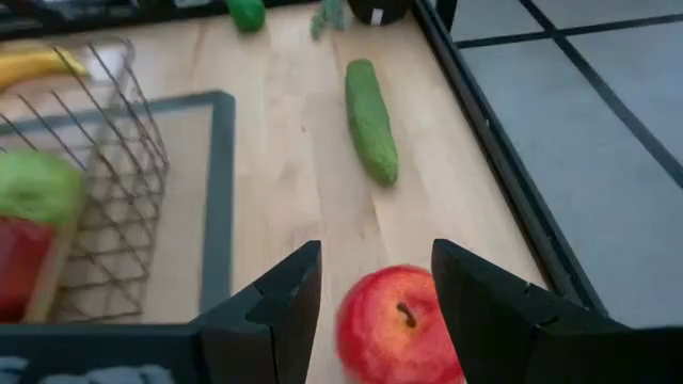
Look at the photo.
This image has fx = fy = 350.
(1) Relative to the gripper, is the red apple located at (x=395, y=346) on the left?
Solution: Nope.
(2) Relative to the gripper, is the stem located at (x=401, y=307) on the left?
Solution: Nope.
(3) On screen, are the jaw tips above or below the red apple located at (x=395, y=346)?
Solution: Above.
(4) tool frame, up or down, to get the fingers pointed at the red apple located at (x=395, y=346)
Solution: Down.
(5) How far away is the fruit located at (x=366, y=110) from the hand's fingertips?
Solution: 23.9 centimeters.
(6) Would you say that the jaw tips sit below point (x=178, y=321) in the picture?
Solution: Nope.
